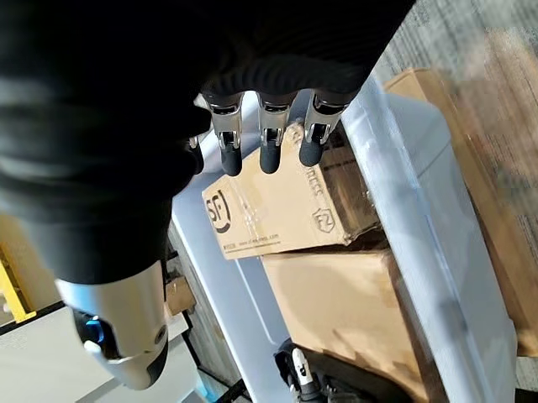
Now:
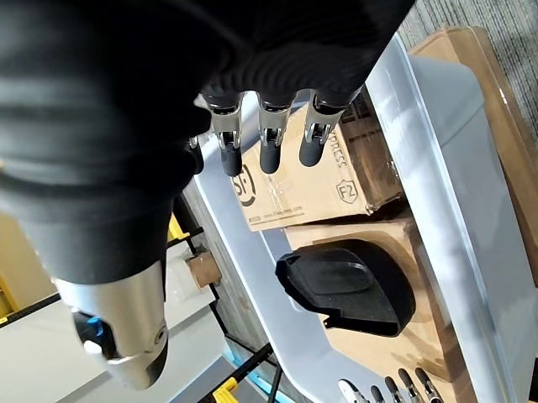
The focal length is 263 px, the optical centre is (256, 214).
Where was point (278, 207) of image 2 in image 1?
[254, 235]
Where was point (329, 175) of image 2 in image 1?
[306, 203]
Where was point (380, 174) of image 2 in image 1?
[356, 203]
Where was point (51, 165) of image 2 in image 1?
on the gripper
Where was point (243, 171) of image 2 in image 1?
[218, 197]
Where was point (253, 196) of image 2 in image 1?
[228, 222]
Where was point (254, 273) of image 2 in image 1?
[228, 304]
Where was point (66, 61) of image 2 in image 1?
on the gripper
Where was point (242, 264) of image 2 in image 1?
[215, 295]
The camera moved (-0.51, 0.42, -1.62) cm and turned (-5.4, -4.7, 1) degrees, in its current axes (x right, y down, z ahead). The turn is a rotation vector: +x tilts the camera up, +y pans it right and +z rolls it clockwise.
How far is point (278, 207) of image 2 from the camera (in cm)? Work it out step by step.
Match in image 1: (254, 235)
Lens distortion: small
Corrected for the turn = (254, 235) rotated by (5.4, 4.7, -1) degrees = (276, 210)
Shift in y = 210 - 207 = 3 px, too small to triangulate
Estimated depth: about 42.6 cm
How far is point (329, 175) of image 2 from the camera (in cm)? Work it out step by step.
Match in image 1: (306, 203)
Lens distortion: small
Corrected for the turn = (306, 203) rotated by (5.4, 4.7, -1) degrees = (329, 176)
Shift in y = 176 - 175 = 1 px, too small to triangulate
Estimated depth: about 31.1 cm
